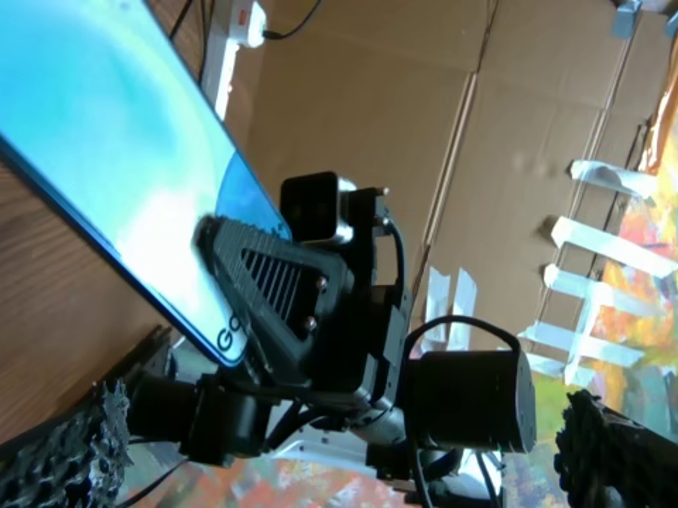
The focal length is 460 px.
> Which is nearest the camera out of the surface at (x=146, y=346) and the surface at (x=205, y=229)? Use a full sentence.
Depth-wise, of the surface at (x=146, y=346) and the surface at (x=205, y=229), the nearer is the surface at (x=205, y=229).
> Which is nearest the camera out of the surface at (x=623, y=363) and the surface at (x=283, y=256)? Use a full sentence.
Depth-wise, of the surface at (x=623, y=363) and the surface at (x=283, y=256), the nearer is the surface at (x=283, y=256).
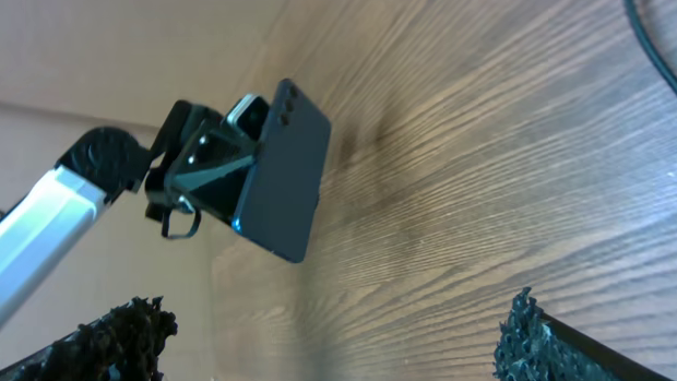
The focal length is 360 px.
> Which is nearest the camera out of the surface at (x=98, y=140) and the surface at (x=327, y=239)? Use a full sentence.
Depth-wise, of the surface at (x=98, y=140) and the surface at (x=327, y=239), the nearer is the surface at (x=98, y=140).
> Which is nearest the camera out of the surface at (x=559, y=333) and the surface at (x=141, y=81)? Use a full sentence.
Depth-wise, of the surface at (x=559, y=333) and the surface at (x=141, y=81), the nearer is the surface at (x=559, y=333).
